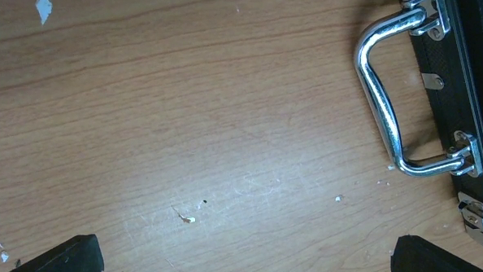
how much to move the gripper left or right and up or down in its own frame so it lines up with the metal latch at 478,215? right by 157 mm, down by 65 mm
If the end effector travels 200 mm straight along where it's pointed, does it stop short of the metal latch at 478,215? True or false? false
